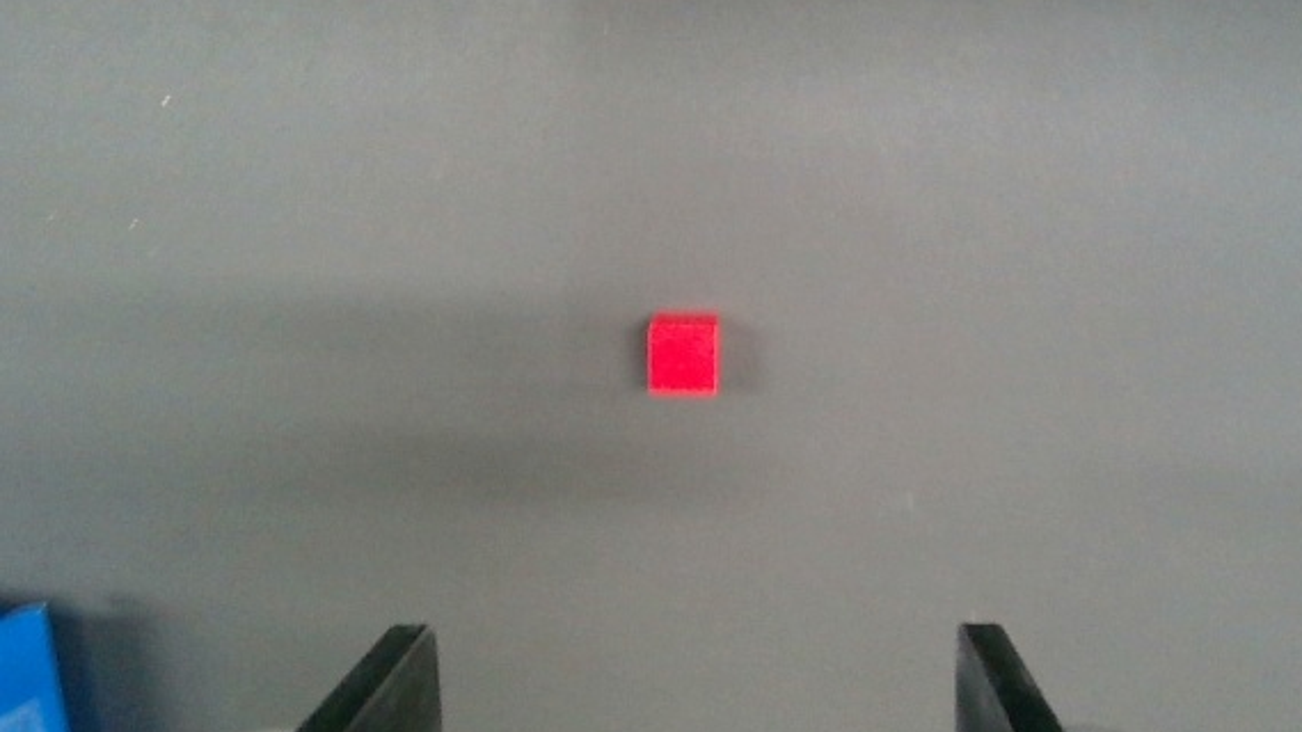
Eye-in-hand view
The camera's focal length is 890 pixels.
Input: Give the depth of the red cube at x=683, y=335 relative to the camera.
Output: 47.1 centimeters.
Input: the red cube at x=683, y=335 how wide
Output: 3.6 centimeters.
